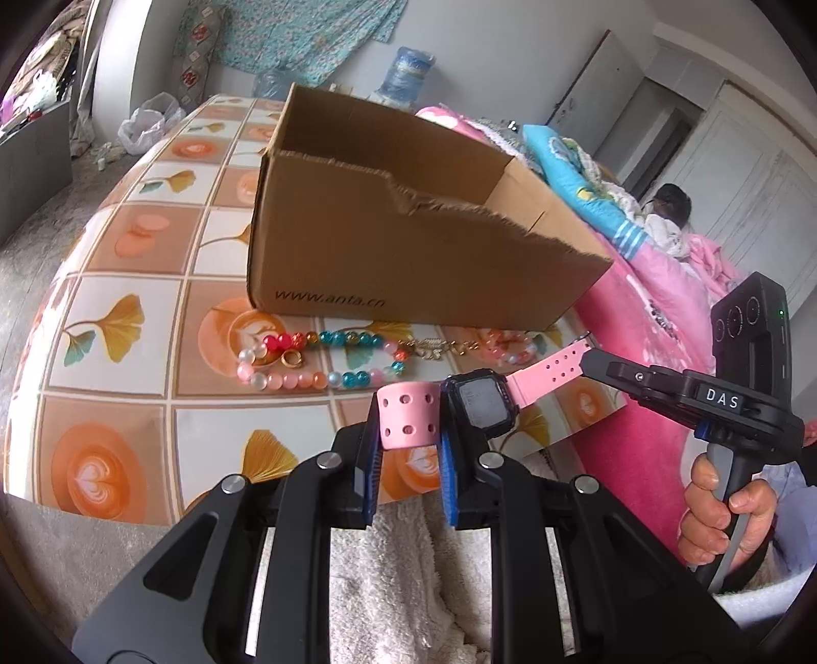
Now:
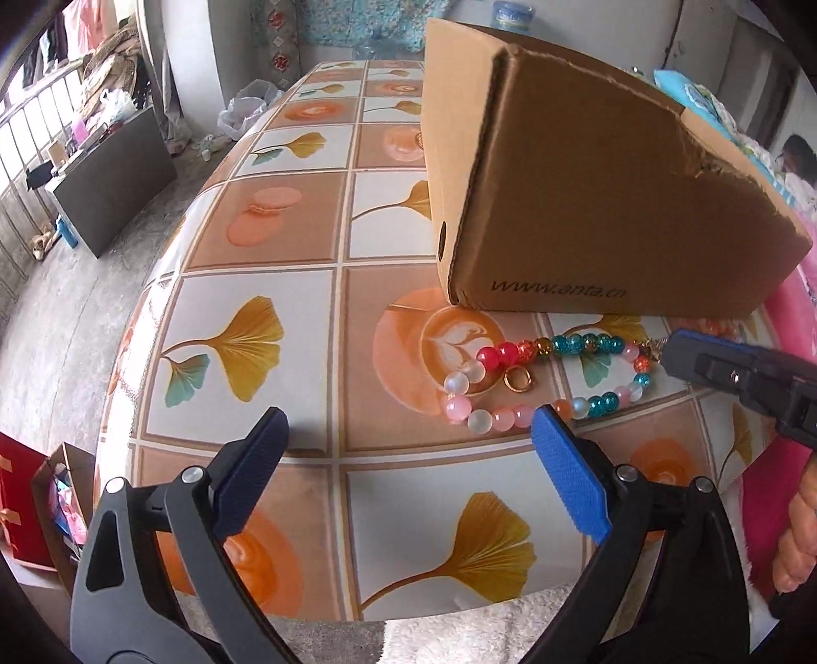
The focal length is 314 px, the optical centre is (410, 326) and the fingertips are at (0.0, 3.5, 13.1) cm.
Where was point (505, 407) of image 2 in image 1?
[276, 373]
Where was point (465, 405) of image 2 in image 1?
[250, 370]
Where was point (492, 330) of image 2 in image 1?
[278, 326]
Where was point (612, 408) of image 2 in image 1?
[365, 383]
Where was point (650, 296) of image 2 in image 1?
[410, 306]
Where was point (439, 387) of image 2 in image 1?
[237, 360]
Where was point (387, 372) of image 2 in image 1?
[205, 349]
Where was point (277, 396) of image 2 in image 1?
[136, 360]
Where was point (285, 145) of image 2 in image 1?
[166, 179]
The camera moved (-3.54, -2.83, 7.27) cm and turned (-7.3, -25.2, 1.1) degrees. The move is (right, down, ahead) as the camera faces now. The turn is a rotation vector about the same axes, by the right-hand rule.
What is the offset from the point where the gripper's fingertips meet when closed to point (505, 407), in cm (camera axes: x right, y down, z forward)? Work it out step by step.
In image 1: (276, 373)
Lens distortion: too large to triangulate
Depth by eye ≈ 12.1 cm
Right of the camera ≈ 3.9 cm
Down from the camera ≈ 3.3 cm
Offset = (right, down, depth) - fingertips = (3.9, 3.3, 12.1) - (0.0, 3.5, 13.1) = (3.9, -0.2, -1.0) cm
Between the fingers? maybe
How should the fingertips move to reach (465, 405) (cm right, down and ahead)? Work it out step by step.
In image 1: (250, 370)
Lens distortion: noticeable, but triangulation still works here
With the camera's turn undone = (250, 370) rotated by (7.3, 25.2, -1.1) degrees = (401, 328)
Shift in y = 328 - 405 = -77 px
Pixels from centre = 328 - 326 = 2 px
Depth = (focal length · move down - pixels from centre · move ahead) / shift = (314 · (-2.83) - 2 · 7.27) / (-77) = (-888.62 - 14.54) / (-77) = -903.16 / (-77) = 11.7 cm
Right of the camera = (x - centre x) · depth / focal length = (465 - 410) · 11.7 / 314 = 2.0 cm
Down from the camera = (y - centre y) · depth / focal length = (405 - 326) · 11.7 / 314 = 2.9 cm
Offset = (right, down, depth) - fingertips = (2.0, 2.9, 11.7) - (0.0, 3.5, 13.1) = (2.0, -0.6, -1.4) cm
Between the fingers? maybe
